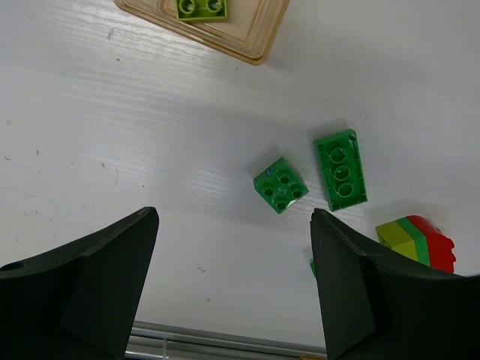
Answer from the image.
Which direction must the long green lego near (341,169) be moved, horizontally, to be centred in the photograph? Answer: Left
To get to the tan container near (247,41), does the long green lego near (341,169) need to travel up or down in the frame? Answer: Up
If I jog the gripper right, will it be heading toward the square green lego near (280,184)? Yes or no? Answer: Yes
